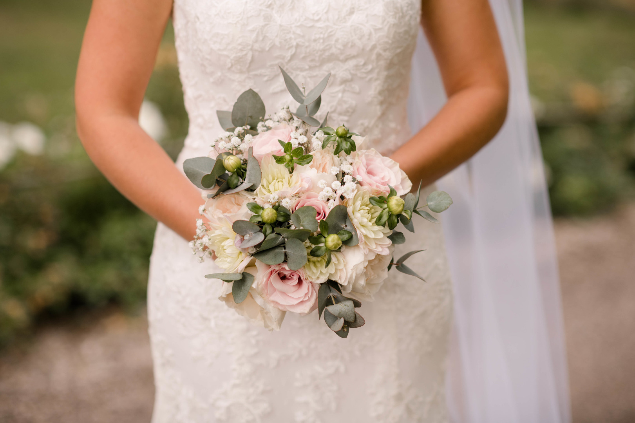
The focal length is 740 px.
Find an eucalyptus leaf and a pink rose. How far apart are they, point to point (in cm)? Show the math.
Eucalyptus leaf: pixel (341, 223), depth ≈ 77.0 cm
Pink rose: pixel (286, 288), depth ≈ 78.0 cm
Difference in the image plane ≈ 9.0 cm
Depth difference = 78.0 − 77.0 = 1.0 cm
Total distance = √(difference in the image plane² + depth difference²) = √(9.0² + 1.0²) = 9.1 cm
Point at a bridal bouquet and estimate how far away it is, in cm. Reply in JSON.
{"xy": [301, 213], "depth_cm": 75.1}
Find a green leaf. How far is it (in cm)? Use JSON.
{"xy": [252, 169], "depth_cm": 78.0}
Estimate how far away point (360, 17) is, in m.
0.969
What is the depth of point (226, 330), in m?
1.012
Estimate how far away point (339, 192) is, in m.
0.768
